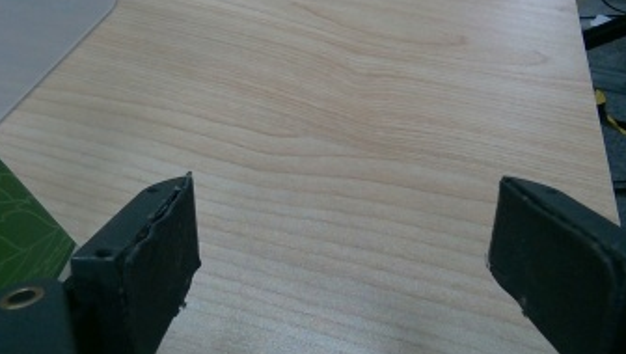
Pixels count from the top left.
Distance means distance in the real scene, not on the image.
Judging from the image, how far is the point at (302, 224) from the point at (341, 66)?
about 3.6in
How far off is the point at (341, 66) from whoever took this picture?
about 7.9in
depth from camera for the point at (572, 84)
about 7.9in
Pick the farther one: the point at (51, 220) or the point at (420, 75).
the point at (420, 75)
What's the camera-distance offset of the point at (254, 213) beyond the point at (256, 353)?
about 1.1in
How far is the point at (302, 224) from where the picture was taken?
about 5.8in
